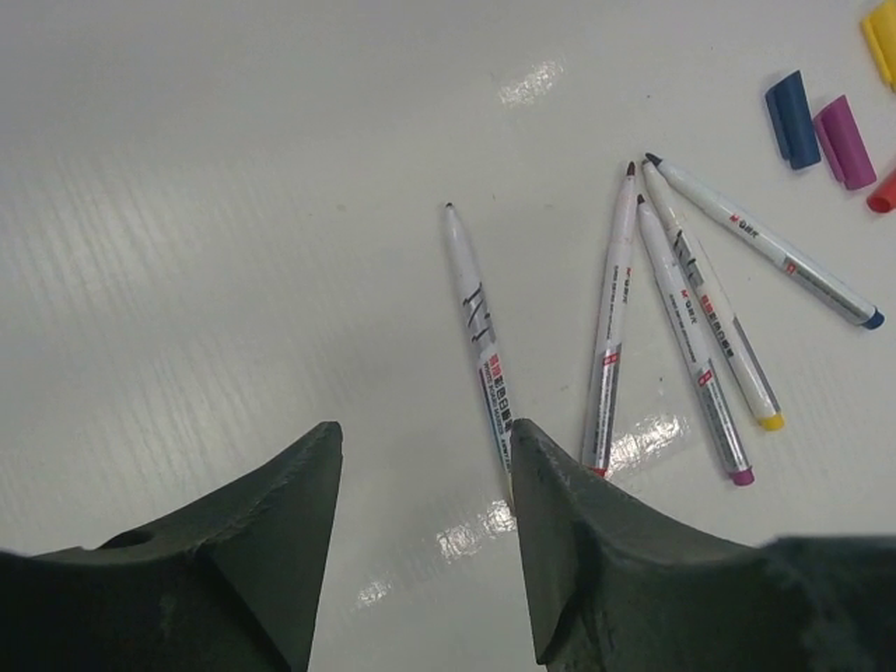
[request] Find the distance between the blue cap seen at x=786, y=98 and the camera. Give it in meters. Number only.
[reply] 0.238
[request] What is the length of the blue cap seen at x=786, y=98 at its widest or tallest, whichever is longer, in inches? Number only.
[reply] 1.5
